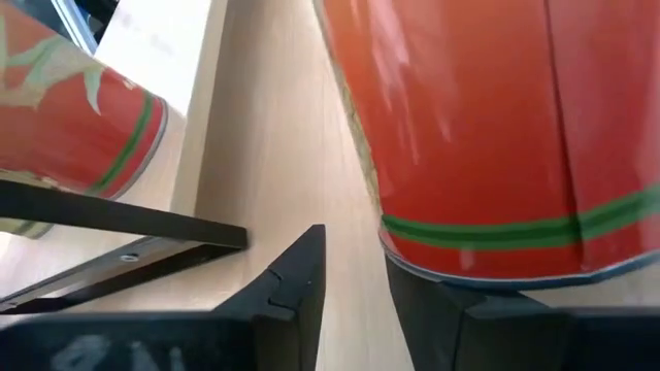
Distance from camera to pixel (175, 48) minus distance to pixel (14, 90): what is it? 9.4 centimeters.
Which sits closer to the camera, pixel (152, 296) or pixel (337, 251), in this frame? Pixel (337, 251).
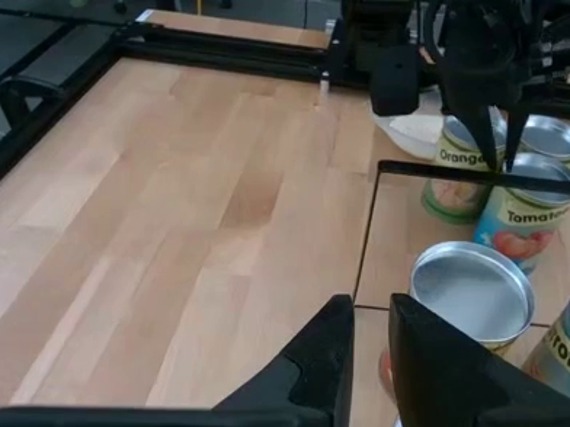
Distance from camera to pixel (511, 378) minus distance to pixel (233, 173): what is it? -47.4 centimeters.
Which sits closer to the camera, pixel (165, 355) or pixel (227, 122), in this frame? Pixel (165, 355).
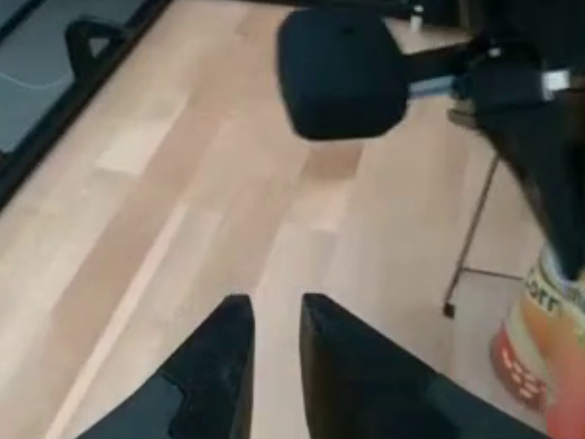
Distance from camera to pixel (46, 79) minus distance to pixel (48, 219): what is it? 165.4 centimeters.
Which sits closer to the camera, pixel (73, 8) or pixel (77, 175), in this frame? Pixel (77, 175).
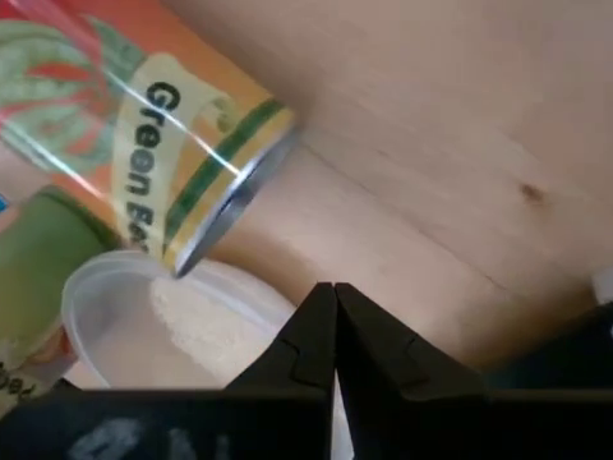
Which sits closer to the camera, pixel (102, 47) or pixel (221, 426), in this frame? Pixel (221, 426).
